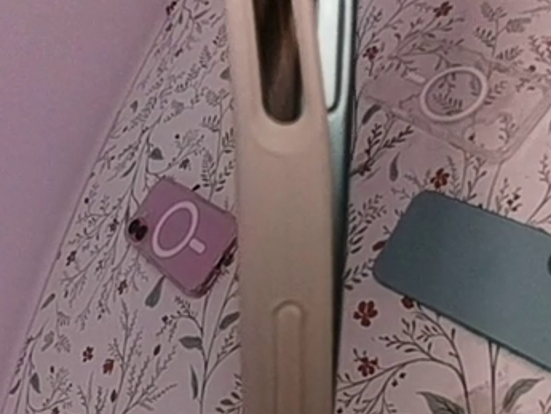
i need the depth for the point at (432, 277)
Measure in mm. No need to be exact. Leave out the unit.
321
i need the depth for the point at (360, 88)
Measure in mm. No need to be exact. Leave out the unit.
452
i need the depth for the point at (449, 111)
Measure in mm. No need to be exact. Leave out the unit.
384
